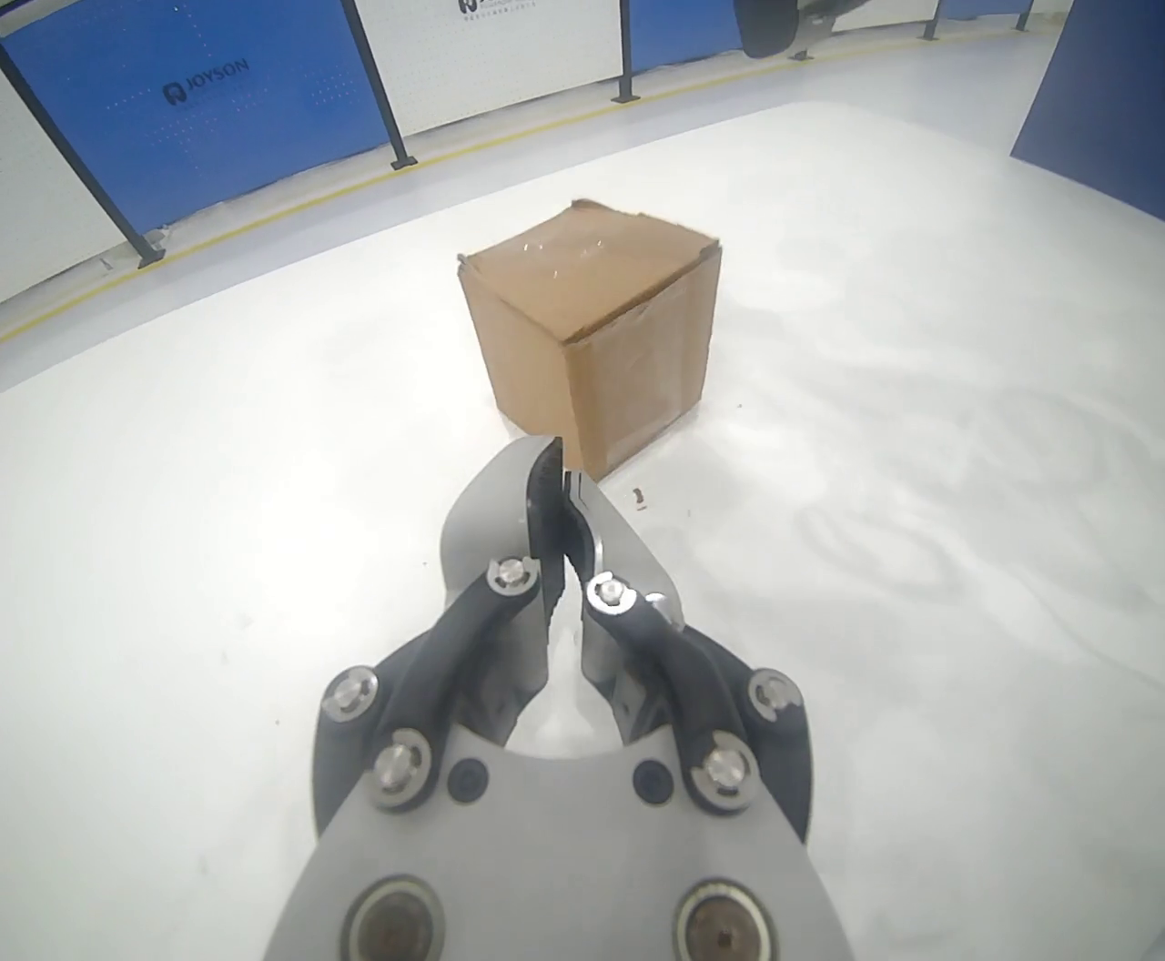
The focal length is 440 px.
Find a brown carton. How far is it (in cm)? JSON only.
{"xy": [592, 311], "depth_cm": 14.8}
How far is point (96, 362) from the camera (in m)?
0.345
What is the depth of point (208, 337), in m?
0.340
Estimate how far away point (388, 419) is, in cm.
25.3
